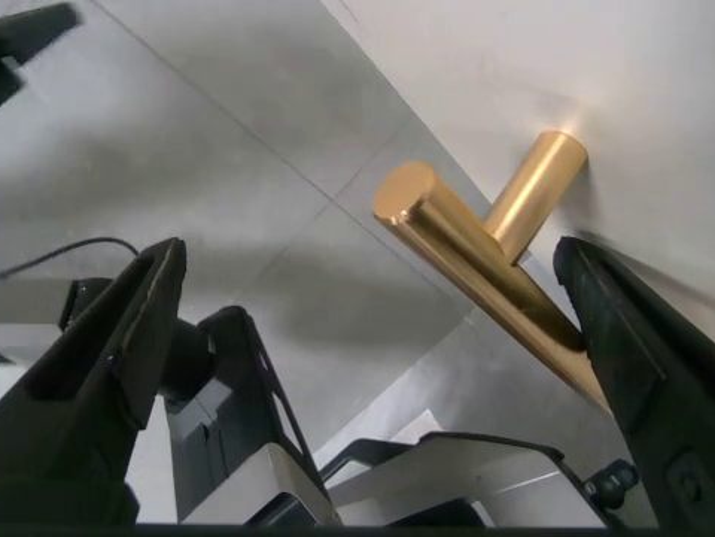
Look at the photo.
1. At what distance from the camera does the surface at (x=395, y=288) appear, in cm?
Roughly 77.8 centimetres.
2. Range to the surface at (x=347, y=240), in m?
Its depth is about 0.695 metres.
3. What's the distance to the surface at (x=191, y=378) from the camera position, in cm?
Roughly 46.8 centimetres.
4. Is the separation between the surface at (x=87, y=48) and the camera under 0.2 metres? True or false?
False.
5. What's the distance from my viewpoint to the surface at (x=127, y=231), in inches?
Depth: 22.4 inches.
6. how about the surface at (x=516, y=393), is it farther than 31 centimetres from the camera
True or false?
True.
